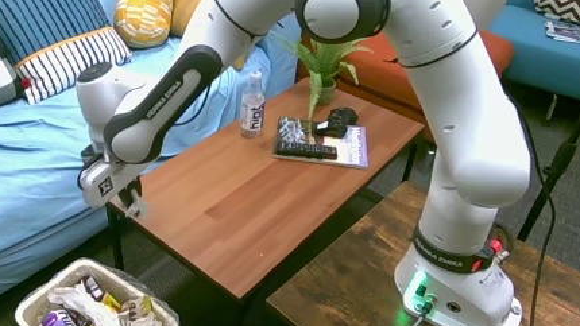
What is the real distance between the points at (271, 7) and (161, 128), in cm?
25.7
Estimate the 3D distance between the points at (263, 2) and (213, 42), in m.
0.10
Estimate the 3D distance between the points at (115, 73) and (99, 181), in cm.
21.1
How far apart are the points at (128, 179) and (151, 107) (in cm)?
27.8
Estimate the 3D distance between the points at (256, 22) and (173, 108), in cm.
18.6
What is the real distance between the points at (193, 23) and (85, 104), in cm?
25.7
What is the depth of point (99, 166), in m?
1.02
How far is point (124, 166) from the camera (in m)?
1.06
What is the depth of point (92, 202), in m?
1.02
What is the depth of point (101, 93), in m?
0.93
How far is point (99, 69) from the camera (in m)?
0.95
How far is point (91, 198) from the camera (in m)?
1.01
